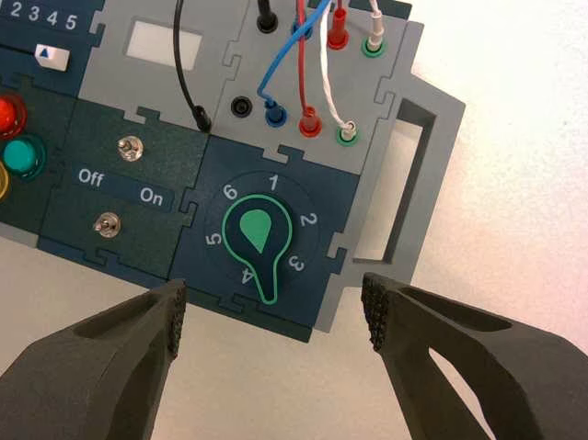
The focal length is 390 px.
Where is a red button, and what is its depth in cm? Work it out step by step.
Position in the image: (5, 107)
Endpoints: (0, 97), (10, 138)
Size in pixels = √((10 − 0)² + (138 − 97)²) = 42 px
Physical size ≈ 2.8 cm
Depth = focal length × physical size / size in pixels = 390 × 2.8 / 42 = 26.0 cm
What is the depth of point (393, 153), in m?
0.318
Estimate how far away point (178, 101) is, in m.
0.259
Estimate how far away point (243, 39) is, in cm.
25.3
